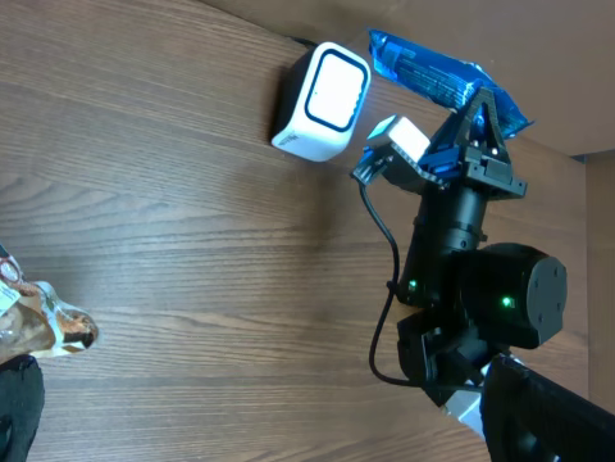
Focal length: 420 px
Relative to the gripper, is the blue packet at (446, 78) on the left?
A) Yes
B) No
B
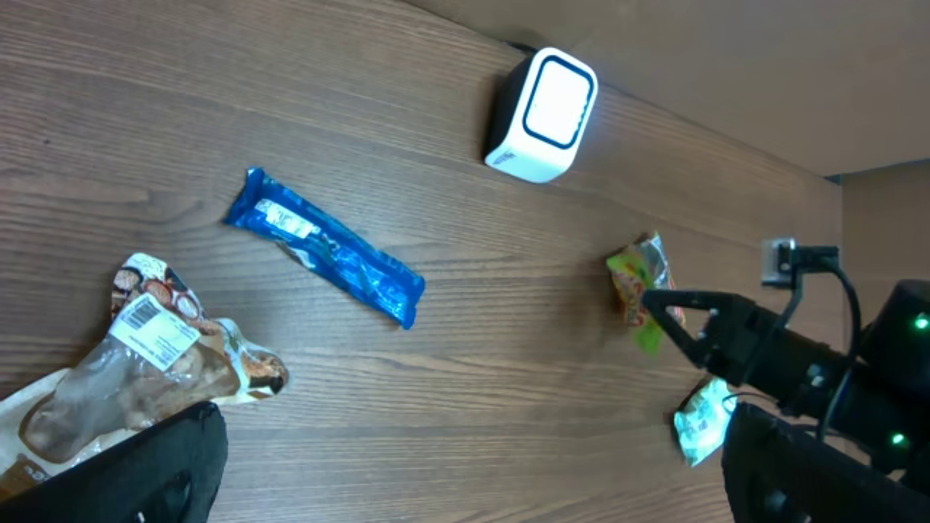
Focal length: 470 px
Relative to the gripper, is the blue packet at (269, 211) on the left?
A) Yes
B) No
A
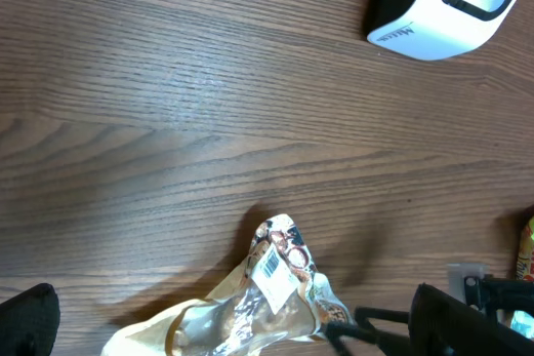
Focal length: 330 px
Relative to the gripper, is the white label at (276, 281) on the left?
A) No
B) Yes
A
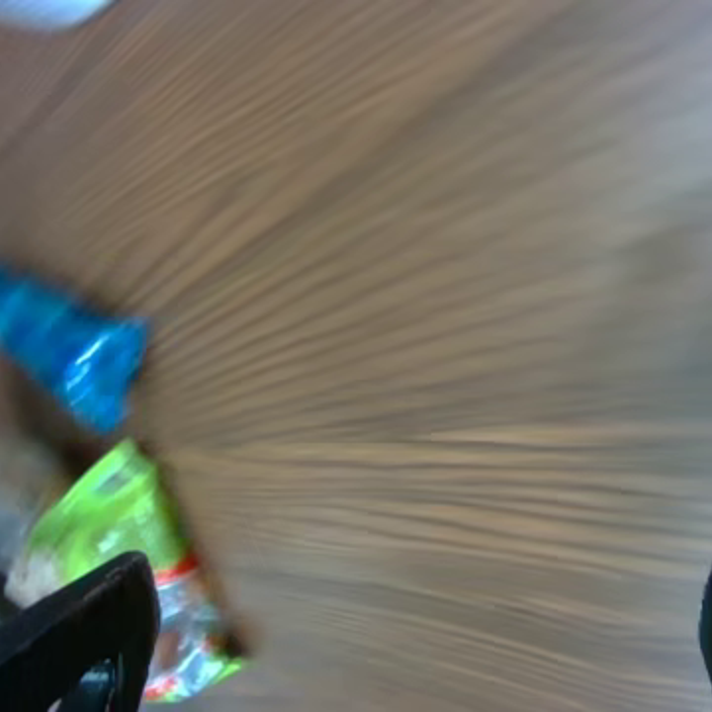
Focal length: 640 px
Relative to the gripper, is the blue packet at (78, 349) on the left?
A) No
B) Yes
B
